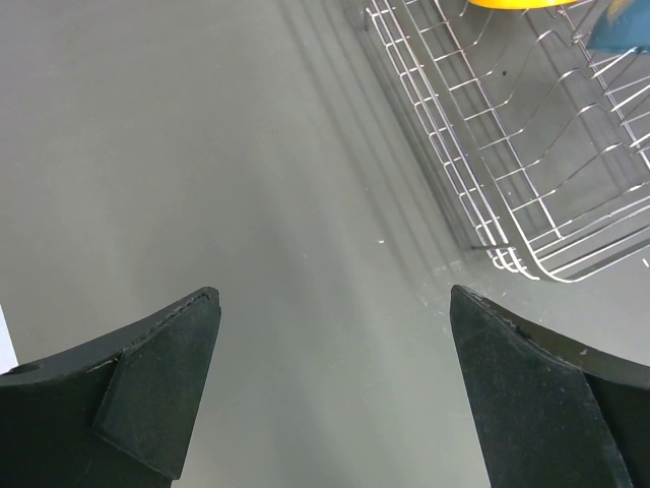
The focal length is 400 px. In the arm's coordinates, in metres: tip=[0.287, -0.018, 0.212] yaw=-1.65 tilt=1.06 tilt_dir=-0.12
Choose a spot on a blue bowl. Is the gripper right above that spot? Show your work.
Blue bowl: at (622, 29)
Going straight down, the gripper lands at: (322, 310)
Gap right in the image: about 0.183 m
Gap up in the image: about 0.167 m
Image right, in the arm's axes = (cos(yaw), sin(yaw)) = (cos(-1.65), sin(-1.65)) = (-0.079, -0.997)
Image up, in the arm's axes = (-sin(yaw), cos(yaw)) = (0.997, -0.079)
Move = gap right * image right + gap up * image up = 0.183 * (-0.079, -0.997) + 0.167 * (0.997, -0.079) = (0.152, -0.196) m
Goal = tip + move = (0.287, -0.018) + (0.152, -0.196) = (0.439, -0.214) m
Length of the move = sqrt(0.152^2 + (-0.196)^2) = 0.248 m
Lined up (within 0.02 m)? 0.248 >= 0.02, so no
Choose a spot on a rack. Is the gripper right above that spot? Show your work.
Rack: at (533, 122)
Going straight down, the gripper lands at: (322, 310)
Gap right in the image: about 0.203 m
Gap up in the image: about 0.177 m
Image right, in the arm's axes = (cos(yaw), sin(yaw)) = (cos(-1.65), sin(-1.65)) = (-0.079, -0.997)
Image up, in the arm's axes = (-sin(yaw), cos(yaw)) = (0.997, -0.079)
Move = gap right * image right + gap up * image up = 0.203 * (-0.079, -0.997) + 0.177 * (0.997, -0.079) = (0.160, -0.216) m
Goal = tip + move = (0.287, -0.018) + (0.160, -0.216) = (0.447, -0.234) m
Length of the move = sqrt(0.160^2 + (-0.216)^2) = 0.269 m
Lined up (within 0.02 m)? 0.269 >= 0.02, so no
